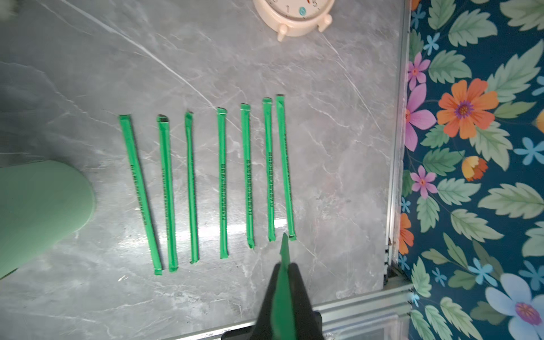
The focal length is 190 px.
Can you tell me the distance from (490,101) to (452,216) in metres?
0.182

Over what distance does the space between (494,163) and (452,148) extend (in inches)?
2.34

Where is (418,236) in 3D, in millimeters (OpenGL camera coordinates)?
(294, -143, -409)

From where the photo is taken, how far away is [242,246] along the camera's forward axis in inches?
13.29

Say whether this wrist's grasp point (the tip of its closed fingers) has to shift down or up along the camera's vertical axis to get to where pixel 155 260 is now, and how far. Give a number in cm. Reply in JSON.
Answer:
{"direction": "down", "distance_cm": 9.3}

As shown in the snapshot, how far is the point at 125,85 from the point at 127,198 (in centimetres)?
15.4

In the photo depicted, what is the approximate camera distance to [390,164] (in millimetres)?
368

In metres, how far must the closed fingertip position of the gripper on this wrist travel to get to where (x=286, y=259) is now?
0.273

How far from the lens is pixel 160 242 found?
0.309 metres

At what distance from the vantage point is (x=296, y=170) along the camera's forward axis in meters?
0.334

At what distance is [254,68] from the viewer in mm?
295

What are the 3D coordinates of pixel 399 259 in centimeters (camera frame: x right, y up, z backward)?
(28.8, -21.3, -46.3)

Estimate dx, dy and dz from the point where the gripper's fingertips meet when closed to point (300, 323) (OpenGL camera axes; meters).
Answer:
(0.006, 0.004, 0.035)

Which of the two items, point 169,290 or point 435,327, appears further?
point 435,327

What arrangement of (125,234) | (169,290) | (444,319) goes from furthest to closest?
(444,319)
(169,290)
(125,234)

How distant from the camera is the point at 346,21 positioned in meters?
0.309

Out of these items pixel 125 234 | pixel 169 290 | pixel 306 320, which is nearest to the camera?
pixel 306 320

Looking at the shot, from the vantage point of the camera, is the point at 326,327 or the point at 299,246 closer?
the point at 299,246

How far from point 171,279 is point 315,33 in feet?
1.464

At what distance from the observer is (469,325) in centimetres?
31.9

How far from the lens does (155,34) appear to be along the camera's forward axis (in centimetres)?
26.3

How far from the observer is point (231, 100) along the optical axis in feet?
0.969

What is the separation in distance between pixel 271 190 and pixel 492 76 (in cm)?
36.3

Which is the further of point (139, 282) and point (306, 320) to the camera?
point (139, 282)

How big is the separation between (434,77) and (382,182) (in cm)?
20.1

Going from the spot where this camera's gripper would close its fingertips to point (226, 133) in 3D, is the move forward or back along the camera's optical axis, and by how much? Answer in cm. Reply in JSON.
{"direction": "forward", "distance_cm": 20.6}

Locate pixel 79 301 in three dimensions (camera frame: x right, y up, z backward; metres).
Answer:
(-0.317, -0.199, -0.300)
